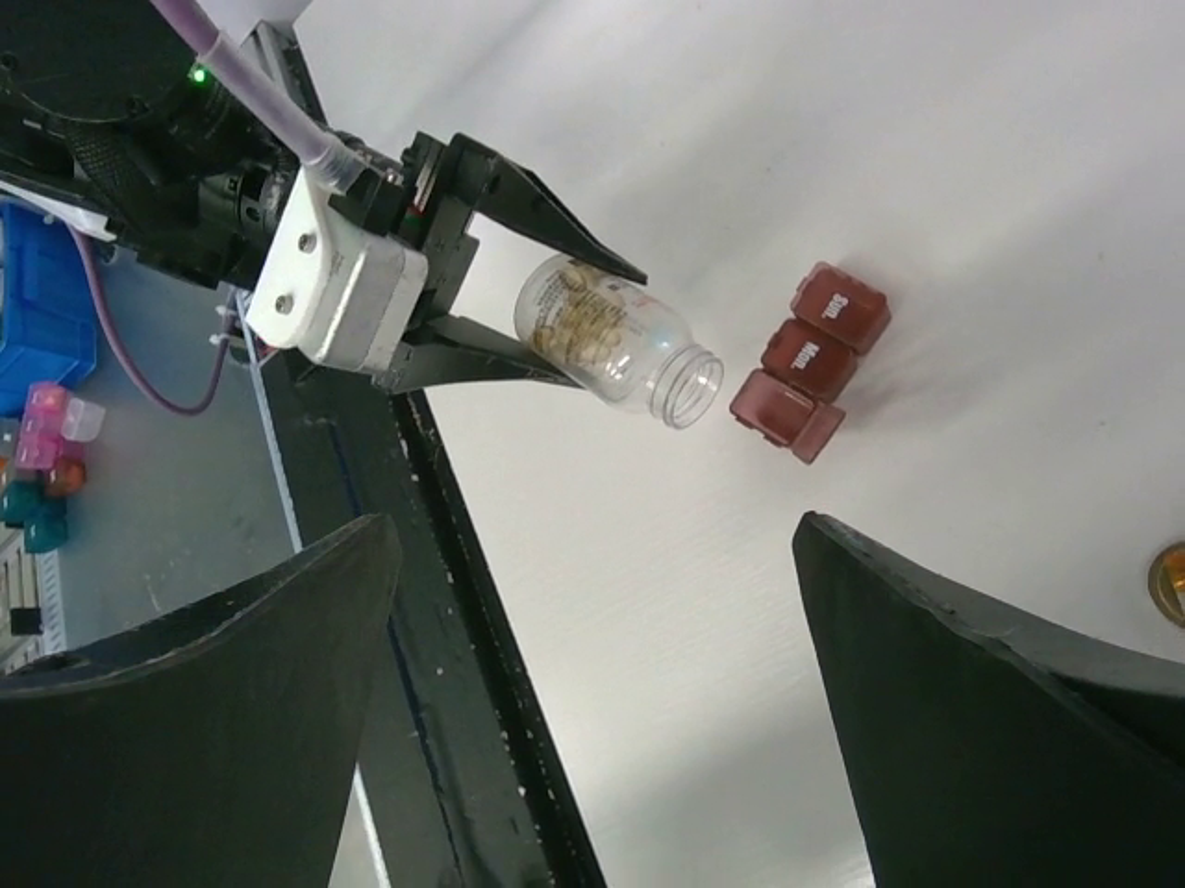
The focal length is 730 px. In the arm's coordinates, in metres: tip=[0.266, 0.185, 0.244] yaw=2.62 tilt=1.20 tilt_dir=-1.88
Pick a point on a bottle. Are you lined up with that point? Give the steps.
Bottle: at (582, 319)
Where the gripper would land if it went straight down: (835, 589)
Gap right in the picture ≈ -0.073 m
Gap up in the picture ≈ 0.111 m
Picture right, in the arm's axes = (cos(yaw), sin(yaw)) = (cos(2.62), sin(2.62)) = (-0.867, 0.498)
Picture up, in the arm's axes = (-sin(yaw), cos(yaw)) = (-0.498, -0.867)
Move = gap right × picture right + gap up × picture up = -0.073 × (-0.867, 0.498) + 0.111 × (-0.498, -0.867) = (0.008, -0.133) m
New position = tip + move = (0.266, 0.185) + (0.008, -0.133) = (0.274, 0.052) m
Distance to move = √(0.008² + (-0.133)²) = 0.133 m
Lined up (within 0.02 m)? 0.133 ≥ 0.02, so no
